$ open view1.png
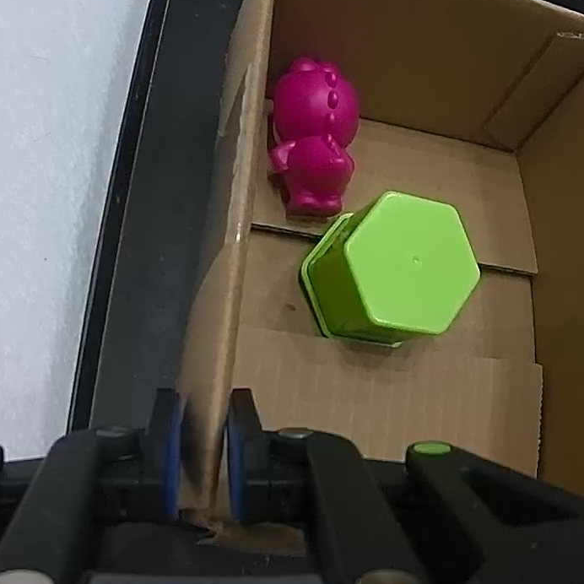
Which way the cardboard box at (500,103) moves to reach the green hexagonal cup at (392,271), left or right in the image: left.
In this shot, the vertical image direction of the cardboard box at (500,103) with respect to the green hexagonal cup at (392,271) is up.
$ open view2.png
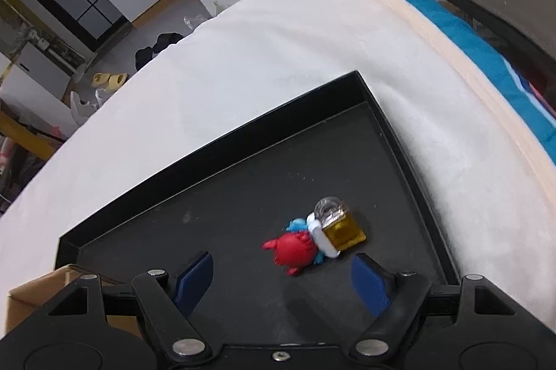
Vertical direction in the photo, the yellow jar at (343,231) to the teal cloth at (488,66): up.
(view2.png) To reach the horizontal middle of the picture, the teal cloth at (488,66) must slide left.
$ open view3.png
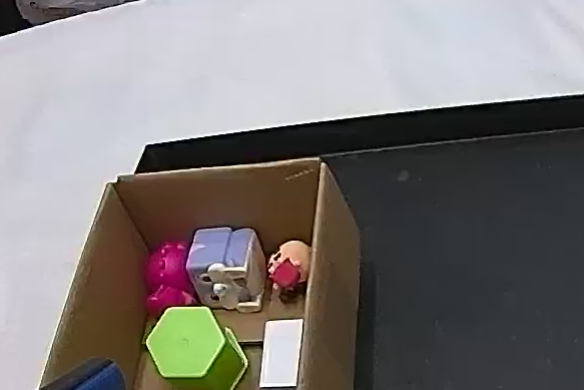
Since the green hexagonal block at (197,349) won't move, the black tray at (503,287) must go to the left in the image to meet it.
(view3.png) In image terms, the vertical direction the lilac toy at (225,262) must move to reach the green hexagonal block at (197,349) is down.
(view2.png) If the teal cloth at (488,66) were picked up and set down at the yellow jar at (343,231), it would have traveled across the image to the left.
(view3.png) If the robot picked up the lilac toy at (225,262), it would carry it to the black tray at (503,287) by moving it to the right in the frame.
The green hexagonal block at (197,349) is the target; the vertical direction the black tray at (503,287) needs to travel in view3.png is down.
